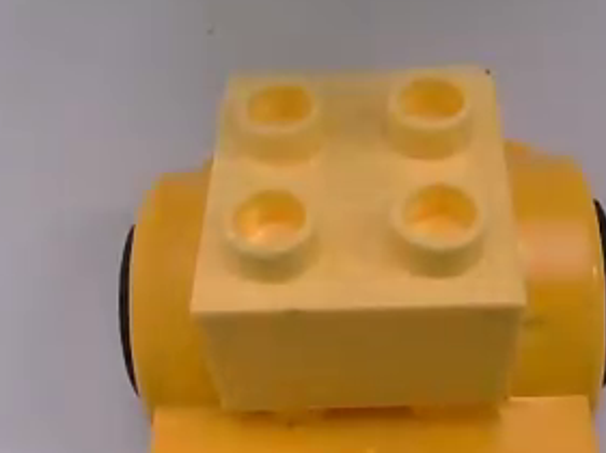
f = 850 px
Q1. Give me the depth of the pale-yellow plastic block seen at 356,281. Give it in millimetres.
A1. 82

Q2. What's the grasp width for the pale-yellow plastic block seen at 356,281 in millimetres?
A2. 32

